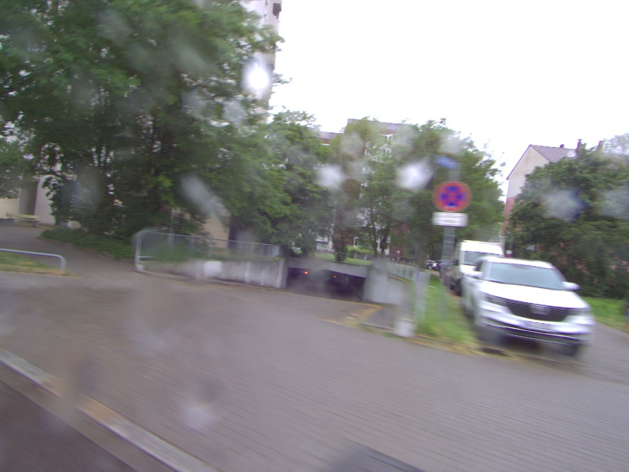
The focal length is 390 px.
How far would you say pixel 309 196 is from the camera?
98.5ft

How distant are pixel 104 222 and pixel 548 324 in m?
14.2

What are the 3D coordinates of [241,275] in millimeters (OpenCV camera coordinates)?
(-3518, 1792, 18330)

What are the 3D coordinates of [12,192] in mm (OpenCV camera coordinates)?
(-23142, -3246, 28473)

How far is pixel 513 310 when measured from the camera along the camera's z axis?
7.40 meters

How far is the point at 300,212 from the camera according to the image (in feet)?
95.5

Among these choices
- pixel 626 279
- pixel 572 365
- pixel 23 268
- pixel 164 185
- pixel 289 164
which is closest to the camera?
pixel 572 365

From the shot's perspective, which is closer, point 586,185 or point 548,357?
point 548,357

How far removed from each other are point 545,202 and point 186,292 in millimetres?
37553

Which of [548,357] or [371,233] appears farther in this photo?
[371,233]

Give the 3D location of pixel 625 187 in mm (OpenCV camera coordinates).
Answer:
(24964, -3708, 32956)

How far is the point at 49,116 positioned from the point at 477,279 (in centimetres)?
1150

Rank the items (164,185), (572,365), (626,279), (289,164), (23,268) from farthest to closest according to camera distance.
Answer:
1. (626,279)
2. (289,164)
3. (164,185)
4. (23,268)
5. (572,365)

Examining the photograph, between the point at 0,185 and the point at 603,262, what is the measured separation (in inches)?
1675

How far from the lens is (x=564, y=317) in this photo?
7.29 m

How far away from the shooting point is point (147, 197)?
1307 cm

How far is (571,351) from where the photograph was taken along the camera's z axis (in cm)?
762

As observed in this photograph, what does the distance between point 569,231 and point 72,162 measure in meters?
34.4

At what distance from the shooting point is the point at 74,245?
14.9 metres

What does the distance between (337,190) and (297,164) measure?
5.54 metres

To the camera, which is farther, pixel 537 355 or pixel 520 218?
pixel 520 218

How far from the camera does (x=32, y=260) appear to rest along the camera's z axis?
10.4 m

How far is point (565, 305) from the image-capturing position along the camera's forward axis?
7313 mm
